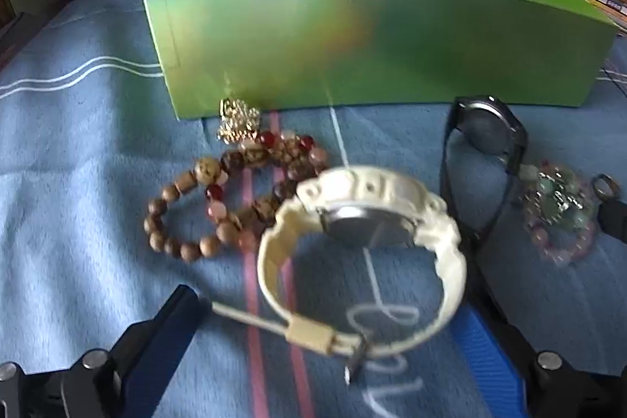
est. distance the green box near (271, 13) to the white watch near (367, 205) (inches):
4
